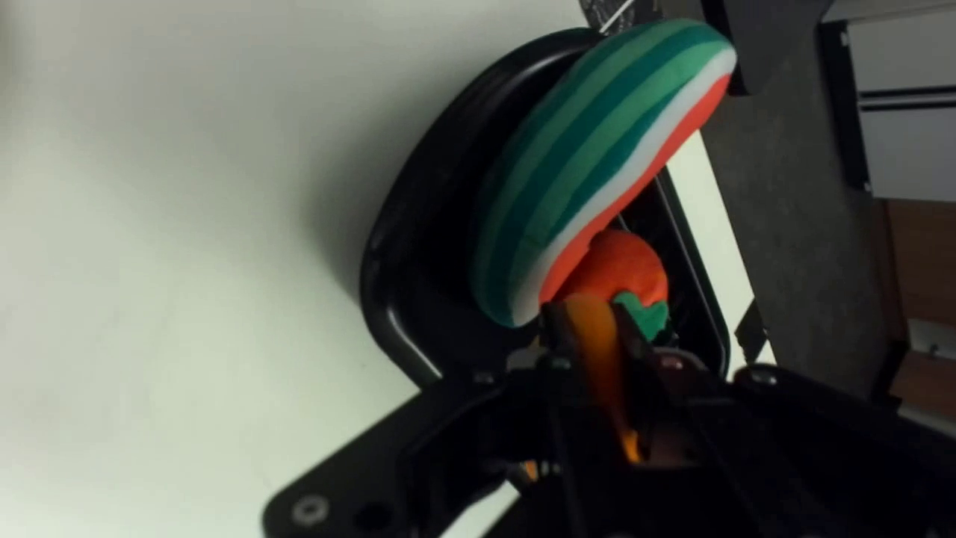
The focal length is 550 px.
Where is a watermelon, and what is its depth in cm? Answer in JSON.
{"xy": [589, 171], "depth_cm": 17.2}
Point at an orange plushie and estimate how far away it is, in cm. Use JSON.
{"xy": [600, 352], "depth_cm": 14.5}
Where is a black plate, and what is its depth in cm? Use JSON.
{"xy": [441, 295], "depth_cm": 21.7}
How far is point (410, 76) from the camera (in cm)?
19.8
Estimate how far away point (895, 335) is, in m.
3.52
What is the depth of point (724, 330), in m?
0.32
